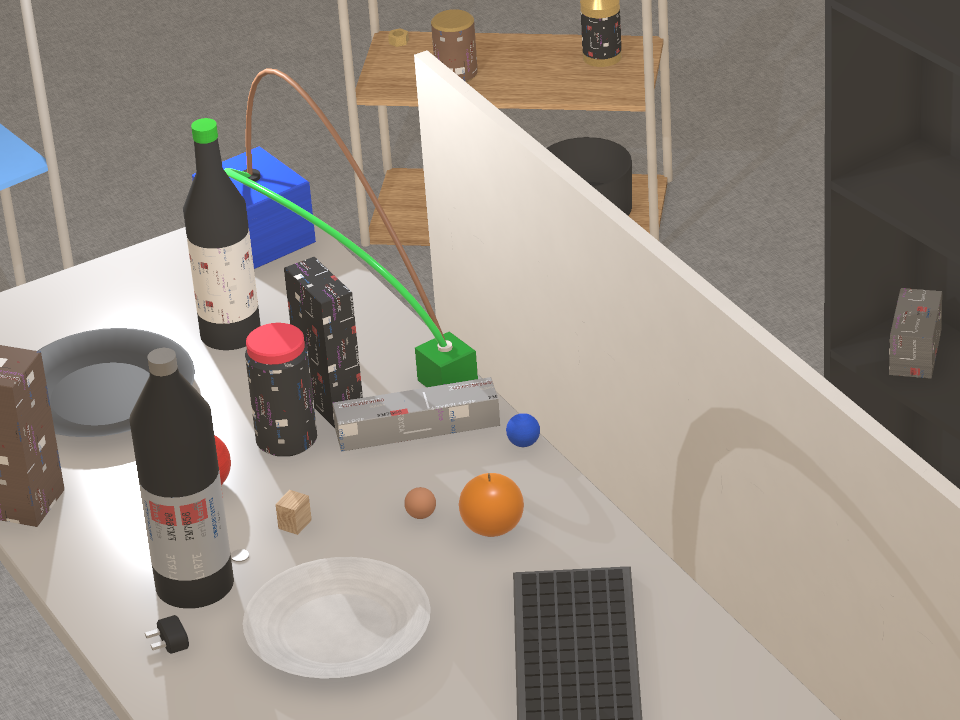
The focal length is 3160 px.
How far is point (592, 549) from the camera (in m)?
3.53
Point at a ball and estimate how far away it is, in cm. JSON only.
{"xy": [523, 430], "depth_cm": 366.8}
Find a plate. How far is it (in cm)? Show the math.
Position in the image: (336, 617)
Edges: (244, 617), (429, 617)
Apparent size = 429 − 244 = 185 px
Physical size ≈ 20.2 cm
Distance from the camera = focal length × physical size / apparent size = 3160 × 20.2 / 185 = 345.0 cm
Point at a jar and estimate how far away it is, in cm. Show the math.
Position in the image: (280, 389)
Edges: (272, 323), (289, 455)
Apparent size = √((289 − 272)² + (455 − 323)²) = 133 px
Physical size ≈ 15.8 cm
Distance from the camera = focal length × physical size / apparent size = 3160 × 15.8 / 133 = 375.4 cm
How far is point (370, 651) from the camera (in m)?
3.41
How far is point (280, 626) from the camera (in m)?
3.45
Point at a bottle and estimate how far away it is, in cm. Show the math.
Position in the image: (219, 248)
Edges: (187, 238), (248, 230)
Apparent size = √((248 − 187)² + (238 − 230)²) = 62 px
Physical size ≈ 7.3 cm
Distance from the camera = focal length × physical size / apparent size = 3160 × 7.3 / 62 = 372.1 cm
